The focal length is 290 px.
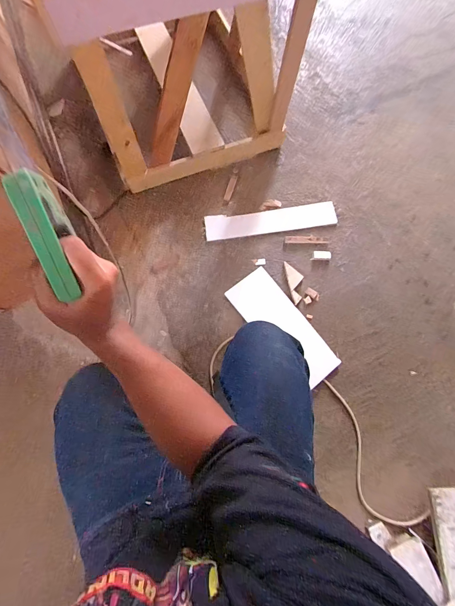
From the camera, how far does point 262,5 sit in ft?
2.104

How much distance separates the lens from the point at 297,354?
63.0 centimetres

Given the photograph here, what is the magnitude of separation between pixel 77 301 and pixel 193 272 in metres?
0.686

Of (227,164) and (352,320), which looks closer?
(352,320)

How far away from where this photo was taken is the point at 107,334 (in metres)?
0.344

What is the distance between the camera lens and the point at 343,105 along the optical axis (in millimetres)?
1124

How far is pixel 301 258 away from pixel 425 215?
457mm

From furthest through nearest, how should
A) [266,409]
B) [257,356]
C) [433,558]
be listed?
[433,558] → [257,356] → [266,409]

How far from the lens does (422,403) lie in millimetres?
933

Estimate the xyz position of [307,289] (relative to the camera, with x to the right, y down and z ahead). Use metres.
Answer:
(0.270, -0.046, 0.961)

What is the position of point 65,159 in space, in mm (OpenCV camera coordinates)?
(-570, -508, 1011)

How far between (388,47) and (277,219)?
0.932 m

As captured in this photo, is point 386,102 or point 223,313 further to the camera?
point 386,102

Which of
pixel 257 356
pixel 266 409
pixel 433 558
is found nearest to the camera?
pixel 266 409

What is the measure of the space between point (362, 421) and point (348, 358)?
186 millimetres

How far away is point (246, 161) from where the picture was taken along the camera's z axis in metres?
1.063

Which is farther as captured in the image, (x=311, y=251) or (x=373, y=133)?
(x=373, y=133)

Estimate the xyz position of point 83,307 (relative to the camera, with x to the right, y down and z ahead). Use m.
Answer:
(-0.149, 0.005, 0.299)

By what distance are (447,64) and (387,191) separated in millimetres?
572

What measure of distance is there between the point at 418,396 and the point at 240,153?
1020 millimetres

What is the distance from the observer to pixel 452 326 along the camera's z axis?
94.8 cm

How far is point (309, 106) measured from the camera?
1.129 m

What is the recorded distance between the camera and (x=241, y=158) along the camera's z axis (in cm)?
104.1
